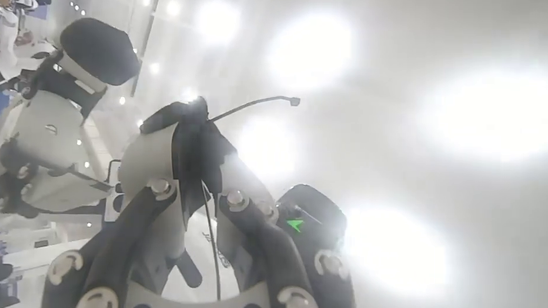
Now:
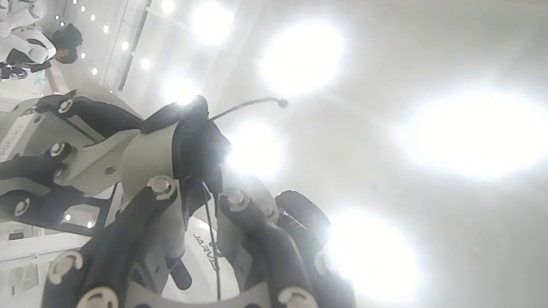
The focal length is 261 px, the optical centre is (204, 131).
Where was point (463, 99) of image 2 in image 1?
[486, 80]
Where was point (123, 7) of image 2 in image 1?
[130, 14]
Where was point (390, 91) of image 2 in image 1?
[406, 77]
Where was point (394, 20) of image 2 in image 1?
[406, 4]
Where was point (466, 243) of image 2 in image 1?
[499, 232]
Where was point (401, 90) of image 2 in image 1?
[418, 75]
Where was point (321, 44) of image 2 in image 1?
[330, 35]
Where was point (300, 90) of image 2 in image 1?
[311, 83]
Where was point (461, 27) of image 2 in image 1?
[478, 5]
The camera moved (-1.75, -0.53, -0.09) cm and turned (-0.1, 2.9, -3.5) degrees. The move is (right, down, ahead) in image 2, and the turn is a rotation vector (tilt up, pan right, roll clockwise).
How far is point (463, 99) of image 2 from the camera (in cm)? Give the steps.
Same point in image 1: (486, 80)
Lens distortion: small
With the camera's turn undone = (486, 80) rotated by (0.1, -2.9, 3.5) degrees = (461, 98)
Shift in x = 461 - 463 = -2 px, too small to triangulate
Depth by eye ≈ 261.7 cm
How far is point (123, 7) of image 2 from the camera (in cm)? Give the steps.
Same point in image 1: (130, 14)
Lens distortion: small
With the camera's turn undone = (130, 14) rotated by (0.1, -2.9, 3.5) degrees = (123, 7)
Shift in x = 123 - 123 = 0 px, too small to triangulate
Depth by eye ≈ 658.6 cm
